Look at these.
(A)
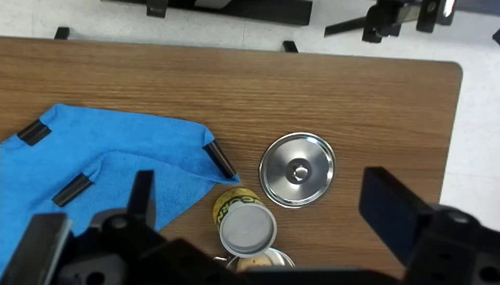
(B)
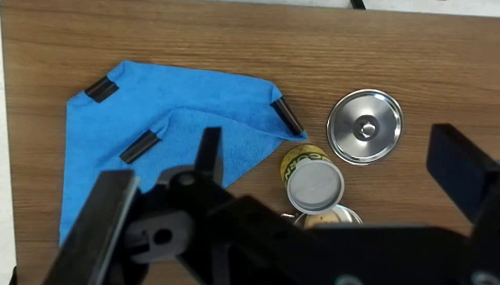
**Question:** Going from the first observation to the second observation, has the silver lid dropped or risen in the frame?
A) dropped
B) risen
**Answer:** B) risen

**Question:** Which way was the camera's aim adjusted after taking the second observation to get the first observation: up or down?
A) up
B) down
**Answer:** A) up

